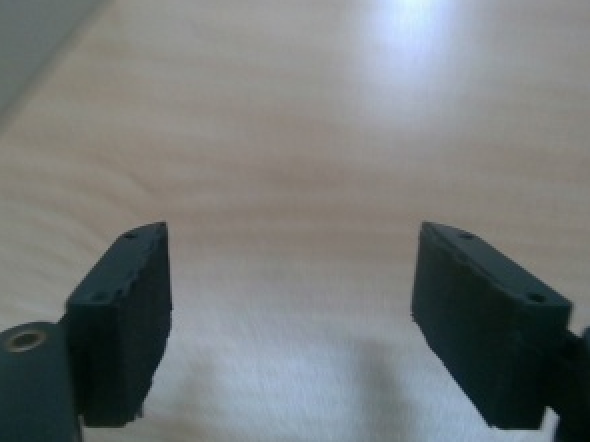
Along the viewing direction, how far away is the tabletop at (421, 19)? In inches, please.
9.2 in
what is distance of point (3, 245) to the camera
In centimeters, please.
14.3 cm
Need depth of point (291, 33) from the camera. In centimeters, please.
22.4 cm
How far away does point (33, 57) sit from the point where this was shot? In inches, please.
7.5 in
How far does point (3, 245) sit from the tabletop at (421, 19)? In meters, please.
0.222 m
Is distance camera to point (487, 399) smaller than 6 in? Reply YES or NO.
YES
